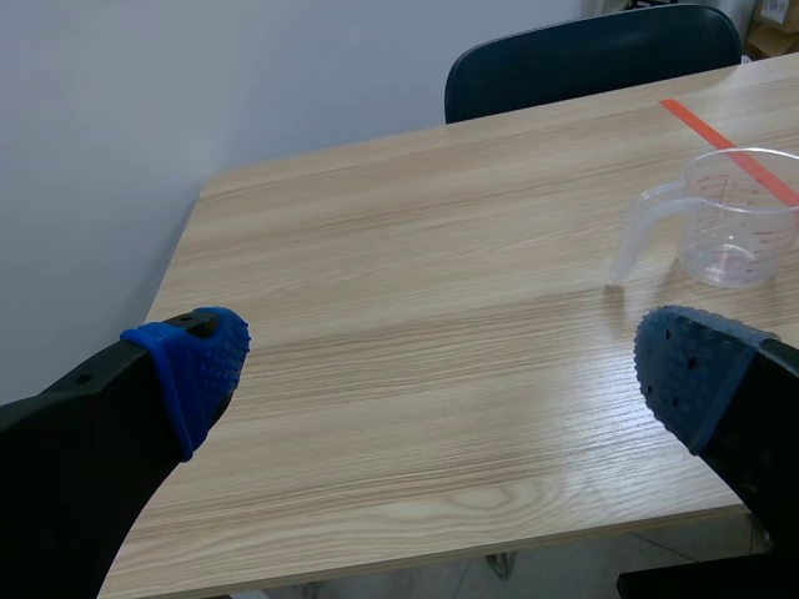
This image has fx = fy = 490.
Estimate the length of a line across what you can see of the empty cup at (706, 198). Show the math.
Real size ≈ 10.6 cm
Endpoints: (703, 281), (708, 153)
Size in pixels = sqrt((708 - 703)^2 + (281 - 153)^2) = 128 px
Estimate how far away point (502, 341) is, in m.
0.41
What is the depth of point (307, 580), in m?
0.30
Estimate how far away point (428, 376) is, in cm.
39.2
